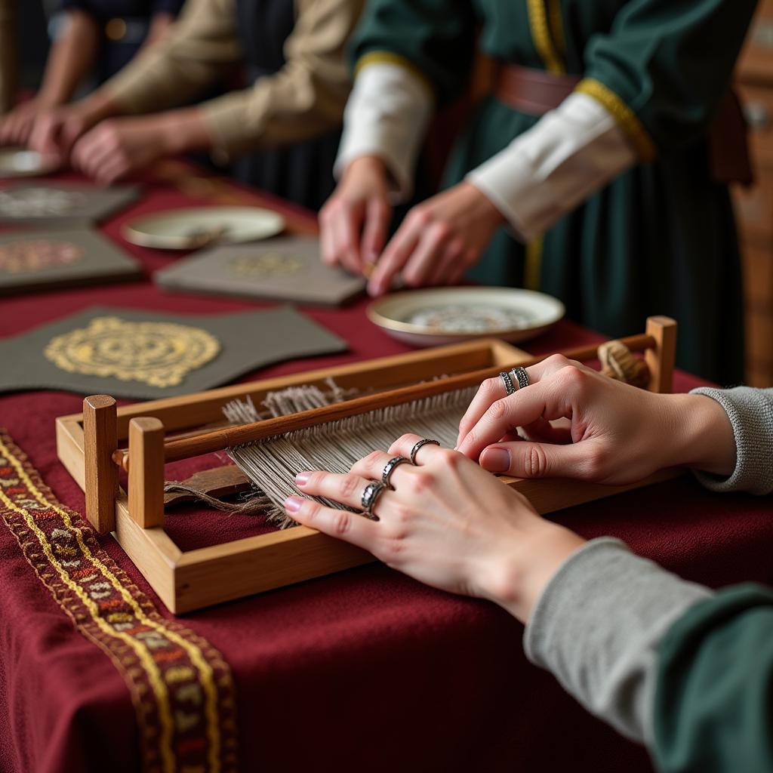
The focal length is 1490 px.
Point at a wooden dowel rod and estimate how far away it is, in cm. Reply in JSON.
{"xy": [352, 407], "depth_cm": 113.9}
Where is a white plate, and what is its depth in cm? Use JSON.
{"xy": [465, 315], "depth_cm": 149.0}
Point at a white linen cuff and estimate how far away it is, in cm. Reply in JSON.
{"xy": [554, 165], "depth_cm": 161.7}
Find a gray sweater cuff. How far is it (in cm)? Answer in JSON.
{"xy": [608, 630], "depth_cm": 93.7}
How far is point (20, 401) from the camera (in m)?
1.316
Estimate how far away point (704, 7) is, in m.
1.567
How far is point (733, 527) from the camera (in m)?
1.121
